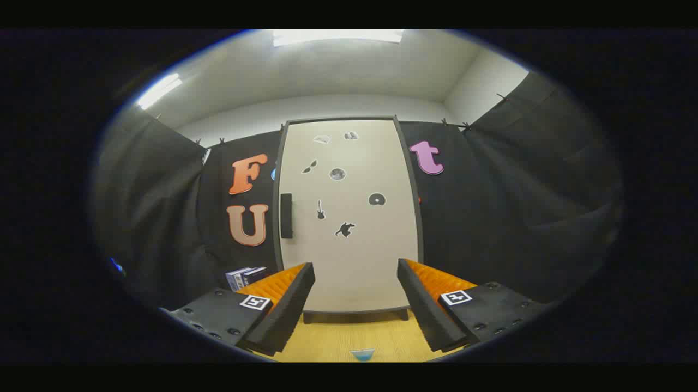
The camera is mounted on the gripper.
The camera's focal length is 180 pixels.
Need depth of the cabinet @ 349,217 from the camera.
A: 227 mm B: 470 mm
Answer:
B
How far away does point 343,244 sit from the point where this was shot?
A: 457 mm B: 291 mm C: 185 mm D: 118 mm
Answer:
A
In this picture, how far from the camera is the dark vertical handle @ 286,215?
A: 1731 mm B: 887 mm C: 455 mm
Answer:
C
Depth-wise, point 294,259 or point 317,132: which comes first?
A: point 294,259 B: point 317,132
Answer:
A
